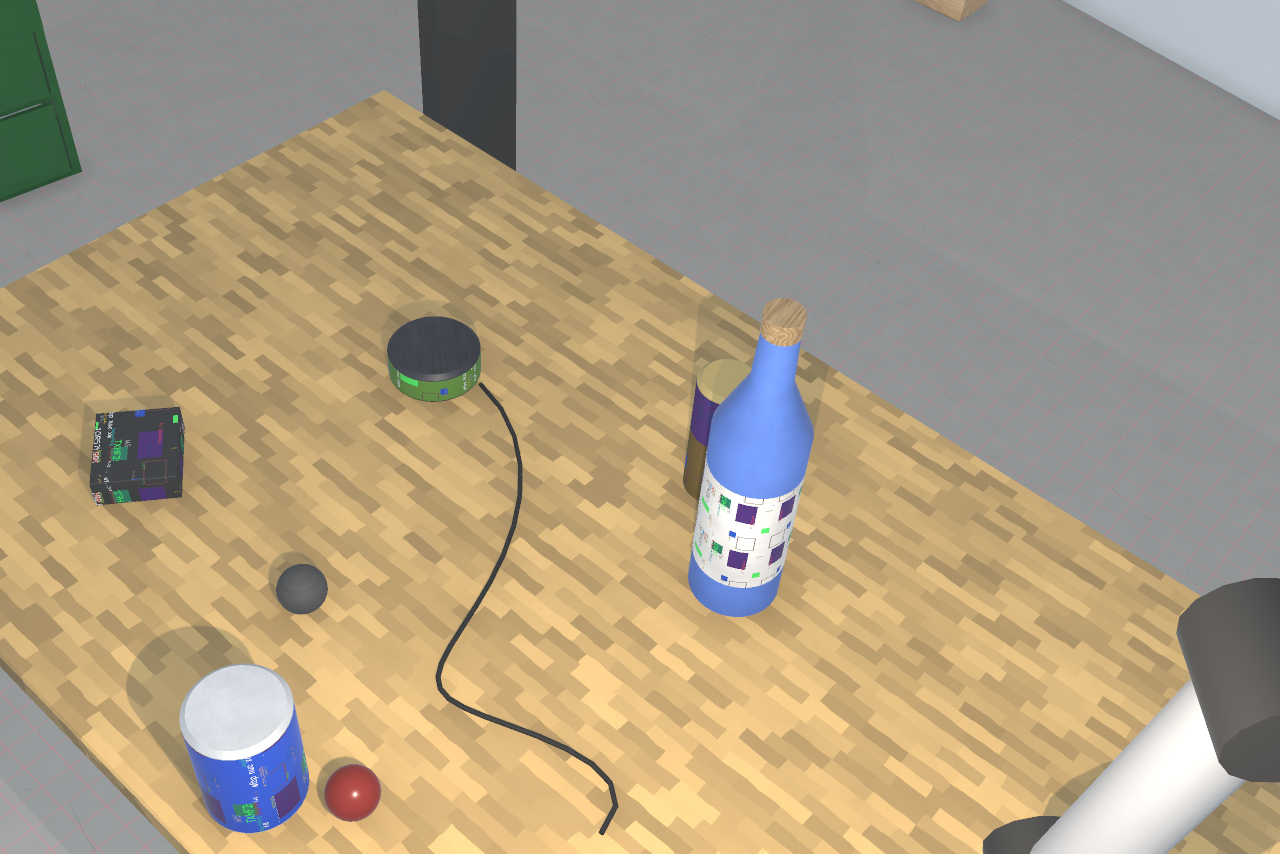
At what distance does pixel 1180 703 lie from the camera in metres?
0.67

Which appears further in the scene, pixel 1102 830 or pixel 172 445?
pixel 172 445

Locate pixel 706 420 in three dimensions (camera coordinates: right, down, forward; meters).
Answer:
(0.054, -0.005, 1.152)

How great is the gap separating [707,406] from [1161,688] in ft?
1.40

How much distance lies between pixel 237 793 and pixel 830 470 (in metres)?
0.58

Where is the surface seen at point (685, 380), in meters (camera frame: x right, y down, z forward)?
(0.043, -0.044, 1.330)

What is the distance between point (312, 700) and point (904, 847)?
453 millimetres

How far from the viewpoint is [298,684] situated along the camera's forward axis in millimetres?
1079

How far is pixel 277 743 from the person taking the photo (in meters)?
0.93

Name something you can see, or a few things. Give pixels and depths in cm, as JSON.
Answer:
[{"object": "ball", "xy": [301, 589], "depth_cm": 109.5}]

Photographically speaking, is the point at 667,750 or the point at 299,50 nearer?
the point at 667,750

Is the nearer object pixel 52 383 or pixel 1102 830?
pixel 1102 830

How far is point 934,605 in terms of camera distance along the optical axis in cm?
117.1

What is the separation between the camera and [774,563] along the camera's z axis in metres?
1.11

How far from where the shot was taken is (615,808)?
40.24 inches

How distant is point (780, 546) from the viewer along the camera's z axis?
109.8 cm

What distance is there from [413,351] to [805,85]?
6.450ft

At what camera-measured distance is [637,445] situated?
127.0cm
